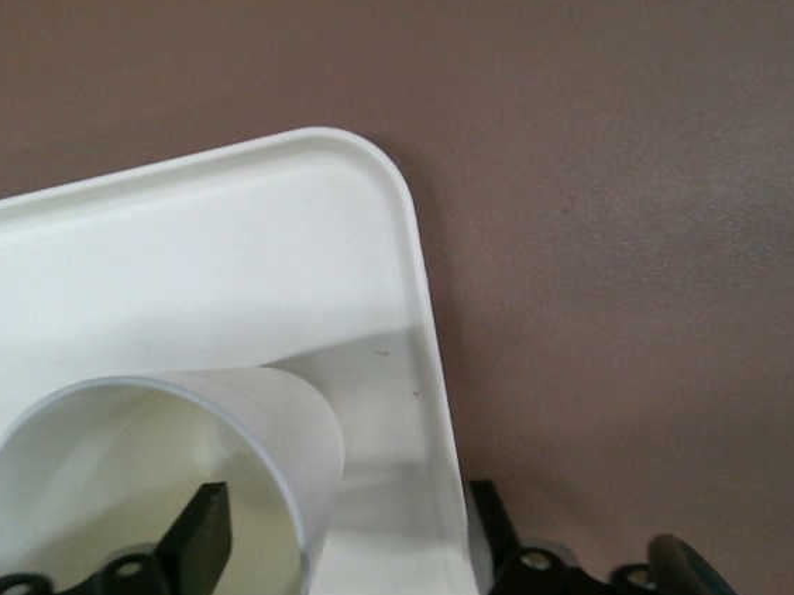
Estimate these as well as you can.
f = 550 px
In the eye-in-hand camera, how far vertically is the cup seen at (138, 484) from the gripper's approach line in cm? Use signs: + is up.
Answer:
+0.2
need to line the fingers up with the cup seen at (138, 484), which way, left or right?
Answer:
left
how far do the fingers have to go forward to get to the cup seen at (138, 484)
In cm, please.
Answer:
0.8
